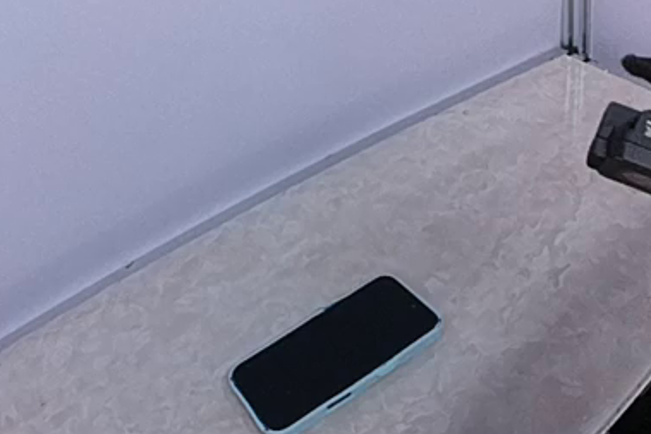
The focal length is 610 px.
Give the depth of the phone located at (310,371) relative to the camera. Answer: Maybe 419 millimetres.
